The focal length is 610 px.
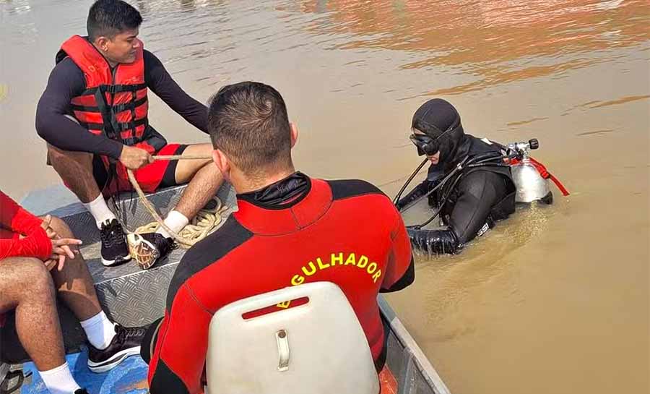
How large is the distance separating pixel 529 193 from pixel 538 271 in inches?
22.7

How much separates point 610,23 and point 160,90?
7.36m

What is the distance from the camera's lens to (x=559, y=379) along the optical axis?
9.64 feet

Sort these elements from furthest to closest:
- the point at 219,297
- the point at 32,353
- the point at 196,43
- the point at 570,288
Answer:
the point at 196,43 > the point at 570,288 > the point at 32,353 > the point at 219,297

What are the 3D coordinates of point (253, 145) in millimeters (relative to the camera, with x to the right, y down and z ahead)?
(-183, -132, 1579)

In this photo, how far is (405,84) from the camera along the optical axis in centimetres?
762

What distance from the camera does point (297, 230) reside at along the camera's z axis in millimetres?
1547

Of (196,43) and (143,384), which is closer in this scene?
(143,384)

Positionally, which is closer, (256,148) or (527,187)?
(256,148)

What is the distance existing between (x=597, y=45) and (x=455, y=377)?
617cm

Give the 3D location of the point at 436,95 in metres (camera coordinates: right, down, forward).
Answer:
(1.29, -1.18, 7.11)

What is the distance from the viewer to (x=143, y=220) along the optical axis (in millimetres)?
3703

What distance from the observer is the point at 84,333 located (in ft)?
9.94

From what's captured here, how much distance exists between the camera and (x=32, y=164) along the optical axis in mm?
6984

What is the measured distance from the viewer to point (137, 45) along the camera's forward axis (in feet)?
11.1

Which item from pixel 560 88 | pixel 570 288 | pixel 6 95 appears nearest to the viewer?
pixel 570 288

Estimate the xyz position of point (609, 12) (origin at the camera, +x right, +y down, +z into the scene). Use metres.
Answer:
(4.33, -2.81, 9.34)

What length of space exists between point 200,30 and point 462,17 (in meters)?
5.74

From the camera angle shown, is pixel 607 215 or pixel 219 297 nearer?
pixel 219 297

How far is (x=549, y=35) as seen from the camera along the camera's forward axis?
8.71 metres

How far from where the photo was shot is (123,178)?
3.56 metres

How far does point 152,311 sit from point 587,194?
308cm

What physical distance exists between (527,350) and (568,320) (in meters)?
0.33
